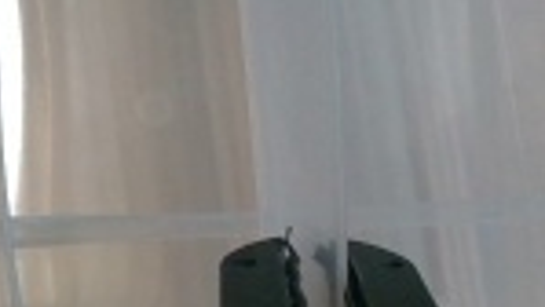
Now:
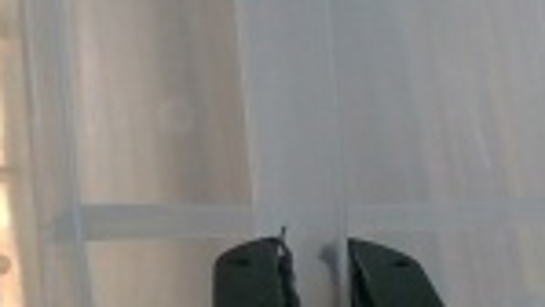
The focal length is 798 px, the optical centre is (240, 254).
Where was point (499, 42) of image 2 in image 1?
[391, 51]
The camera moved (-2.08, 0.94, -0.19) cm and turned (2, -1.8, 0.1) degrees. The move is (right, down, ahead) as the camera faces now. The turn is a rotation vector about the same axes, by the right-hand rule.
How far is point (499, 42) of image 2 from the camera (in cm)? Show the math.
In image 1: (391, 51)
Lens distortion: small
Corrected for the turn = (391, 51) rotated by (-2, 1.8, -0.1) degrees = (415, 79)
Disparity in x = 415 - 499 = -84 px
Pixels from centre = 415 - 240 = 175 px
Depth = (focal length * move right - pixels from centre * move ahead) / disparity = (798 * (-2.08) - 175 * (-0.19)) / (-84) = (-1659.84 - (-33.25)) / (-84) = -1626.59 / (-84) = 19.4 cm
